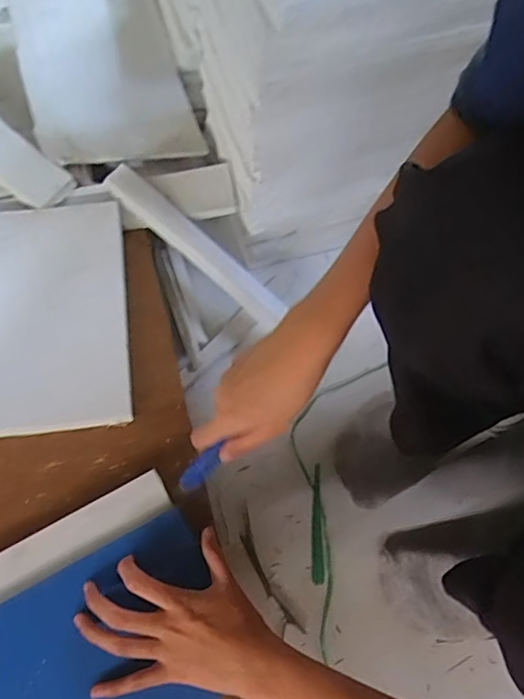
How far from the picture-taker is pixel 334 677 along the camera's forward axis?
0.327 metres

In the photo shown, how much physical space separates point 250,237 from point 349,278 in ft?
0.836

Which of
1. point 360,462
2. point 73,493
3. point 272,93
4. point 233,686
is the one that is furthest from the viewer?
point 360,462

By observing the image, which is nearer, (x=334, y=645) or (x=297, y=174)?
(x=334, y=645)

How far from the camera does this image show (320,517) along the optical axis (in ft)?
1.735

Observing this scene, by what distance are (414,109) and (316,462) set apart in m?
0.326

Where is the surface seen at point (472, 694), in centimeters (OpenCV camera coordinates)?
(20.0, 32.6, 48.0)

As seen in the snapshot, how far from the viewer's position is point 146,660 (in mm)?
357

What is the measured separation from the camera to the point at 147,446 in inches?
18.93

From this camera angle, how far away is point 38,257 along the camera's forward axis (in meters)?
0.529

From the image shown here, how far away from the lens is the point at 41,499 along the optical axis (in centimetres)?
43.6

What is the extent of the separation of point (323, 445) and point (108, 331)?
0.250 m

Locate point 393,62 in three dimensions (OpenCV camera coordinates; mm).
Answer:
(95, -212, 522)

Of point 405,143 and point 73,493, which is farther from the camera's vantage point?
point 405,143

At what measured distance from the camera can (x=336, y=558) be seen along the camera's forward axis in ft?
1.706

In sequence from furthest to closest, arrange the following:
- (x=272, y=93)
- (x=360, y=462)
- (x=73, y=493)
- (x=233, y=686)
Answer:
(x=360, y=462)
(x=272, y=93)
(x=73, y=493)
(x=233, y=686)

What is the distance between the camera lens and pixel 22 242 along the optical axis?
0.530 m

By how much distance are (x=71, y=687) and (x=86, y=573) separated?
0.294 feet

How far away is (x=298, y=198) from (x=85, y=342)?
0.257 m

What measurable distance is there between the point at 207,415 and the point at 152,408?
0.090 m

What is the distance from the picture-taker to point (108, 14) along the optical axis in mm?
717

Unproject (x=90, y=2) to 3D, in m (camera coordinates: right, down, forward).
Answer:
(-0.212, -0.393, 0.728)
